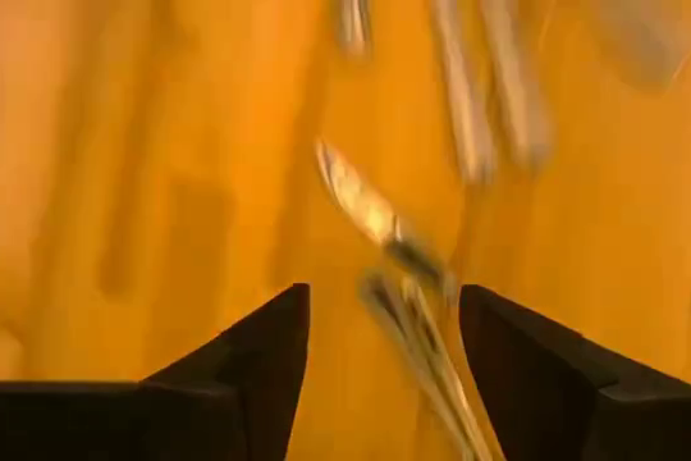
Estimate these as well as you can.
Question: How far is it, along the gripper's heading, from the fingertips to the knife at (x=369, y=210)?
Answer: 14.4 centimetres

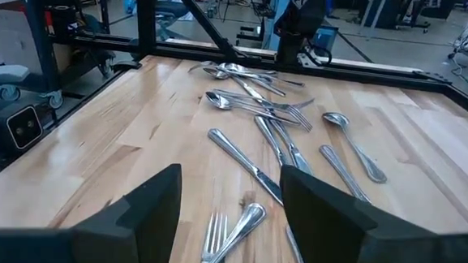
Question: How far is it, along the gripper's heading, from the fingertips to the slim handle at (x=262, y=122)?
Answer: 30.3 centimetres

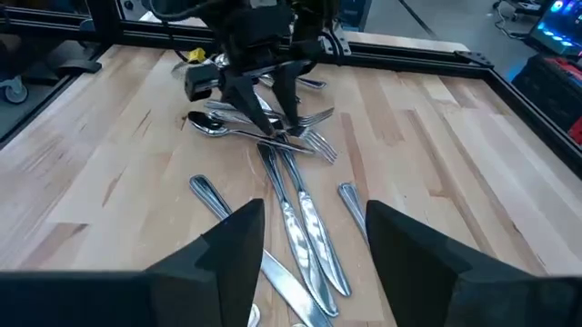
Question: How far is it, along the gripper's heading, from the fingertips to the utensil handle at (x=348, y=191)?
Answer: 20.2 centimetres

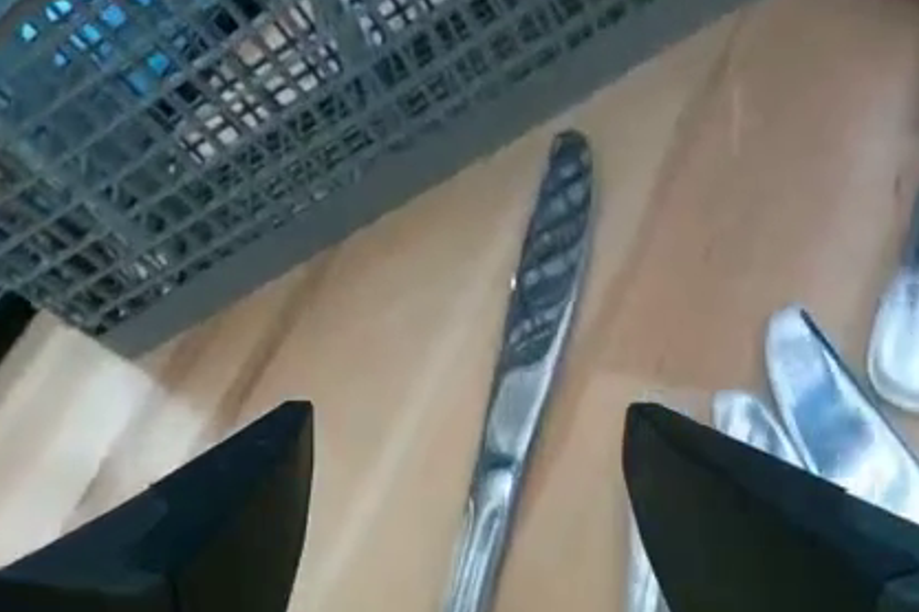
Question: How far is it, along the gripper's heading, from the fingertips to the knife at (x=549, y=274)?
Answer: 11.9 centimetres

